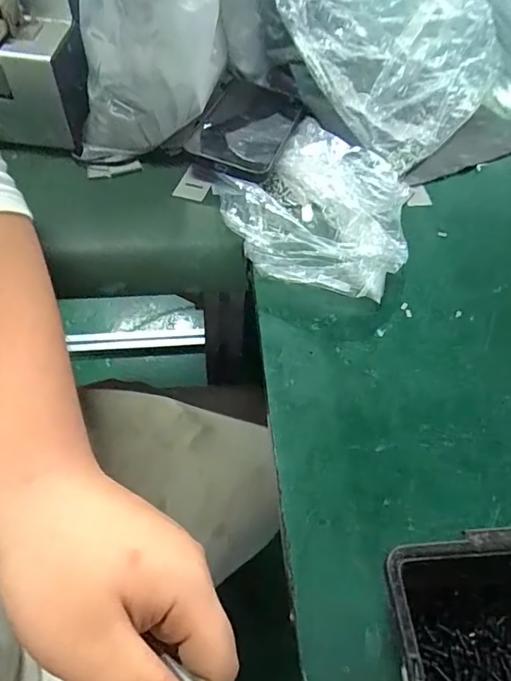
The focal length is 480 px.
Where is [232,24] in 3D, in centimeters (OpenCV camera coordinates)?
(-2.3, -31.7, 48.3)

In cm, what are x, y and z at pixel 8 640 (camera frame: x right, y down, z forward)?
(-14.0, 17.0, 27.2)

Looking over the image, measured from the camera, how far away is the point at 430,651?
228mm

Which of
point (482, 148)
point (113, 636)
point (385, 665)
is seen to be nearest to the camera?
point (113, 636)

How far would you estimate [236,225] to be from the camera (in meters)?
0.361

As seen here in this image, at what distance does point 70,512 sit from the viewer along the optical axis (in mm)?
205

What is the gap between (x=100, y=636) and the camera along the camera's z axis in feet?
0.584

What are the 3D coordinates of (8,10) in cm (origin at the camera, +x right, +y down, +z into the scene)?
(-18.0, -24.0, 35.1)

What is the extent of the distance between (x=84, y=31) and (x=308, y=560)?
40.6 cm

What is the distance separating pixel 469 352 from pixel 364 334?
73mm

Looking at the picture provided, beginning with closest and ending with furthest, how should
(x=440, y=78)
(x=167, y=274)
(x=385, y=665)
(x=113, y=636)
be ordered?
(x=113, y=636) → (x=385, y=665) → (x=167, y=274) → (x=440, y=78)

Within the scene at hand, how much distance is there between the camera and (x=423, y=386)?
1.042 feet

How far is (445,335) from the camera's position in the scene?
0.342 meters

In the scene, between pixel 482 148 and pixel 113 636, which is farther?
pixel 482 148

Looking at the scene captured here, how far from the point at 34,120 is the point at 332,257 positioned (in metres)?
0.265

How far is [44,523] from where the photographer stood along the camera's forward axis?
0.199 meters

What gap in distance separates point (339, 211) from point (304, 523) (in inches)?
9.33

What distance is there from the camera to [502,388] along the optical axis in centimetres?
31.8

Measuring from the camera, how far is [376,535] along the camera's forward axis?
26.6 centimetres

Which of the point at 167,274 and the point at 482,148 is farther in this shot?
the point at 482,148

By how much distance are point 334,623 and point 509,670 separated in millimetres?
82

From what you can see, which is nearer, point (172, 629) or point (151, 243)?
point (172, 629)

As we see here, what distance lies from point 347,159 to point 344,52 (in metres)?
0.173
